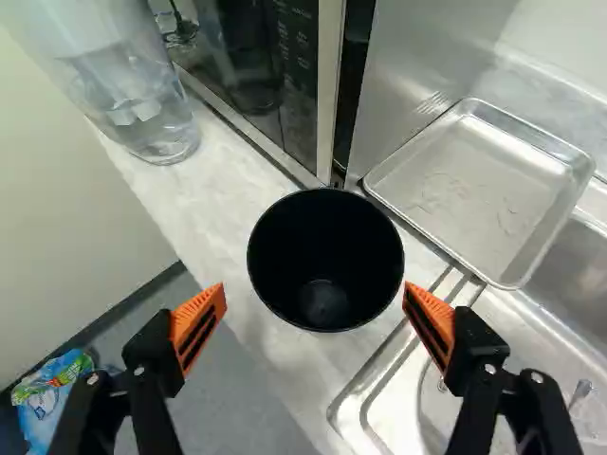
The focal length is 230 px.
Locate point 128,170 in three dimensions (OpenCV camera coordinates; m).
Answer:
(-0.317, -0.117, 0.385)

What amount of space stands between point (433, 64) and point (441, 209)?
0.601 ft

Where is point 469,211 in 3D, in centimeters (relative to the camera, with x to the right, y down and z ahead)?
(23.3, -3.9, 33.0)

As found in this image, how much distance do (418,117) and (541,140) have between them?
25.2 cm

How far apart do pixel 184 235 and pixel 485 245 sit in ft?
1.375

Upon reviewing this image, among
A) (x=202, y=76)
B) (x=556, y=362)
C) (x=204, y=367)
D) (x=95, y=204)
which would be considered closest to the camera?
(x=202, y=76)

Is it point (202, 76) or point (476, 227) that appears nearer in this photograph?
point (476, 227)

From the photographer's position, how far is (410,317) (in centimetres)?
16.9

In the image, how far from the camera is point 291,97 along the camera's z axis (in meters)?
0.222

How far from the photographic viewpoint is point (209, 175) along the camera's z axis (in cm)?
37.4

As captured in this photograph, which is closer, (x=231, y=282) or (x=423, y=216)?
(x=231, y=282)

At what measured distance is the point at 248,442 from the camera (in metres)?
0.856

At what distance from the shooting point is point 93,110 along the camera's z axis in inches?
11.47

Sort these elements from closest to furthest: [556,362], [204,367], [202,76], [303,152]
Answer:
[303,152] → [202,76] → [556,362] → [204,367]

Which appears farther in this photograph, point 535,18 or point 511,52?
point 511,52

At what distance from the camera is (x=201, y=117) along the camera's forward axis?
0.442m

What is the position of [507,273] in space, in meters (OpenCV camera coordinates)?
(0.241, 0.044, 0.274)

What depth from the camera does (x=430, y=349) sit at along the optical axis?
0.460ft

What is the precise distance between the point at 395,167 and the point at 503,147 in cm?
21.4

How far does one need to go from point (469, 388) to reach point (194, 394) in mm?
1163

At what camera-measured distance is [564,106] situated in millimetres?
355

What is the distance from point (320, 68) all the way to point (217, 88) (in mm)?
253

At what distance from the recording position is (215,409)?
90.6cm
